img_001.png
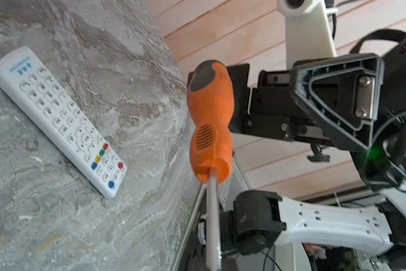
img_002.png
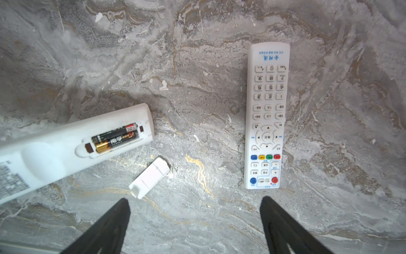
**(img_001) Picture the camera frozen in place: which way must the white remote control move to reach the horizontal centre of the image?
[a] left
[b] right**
[b] right

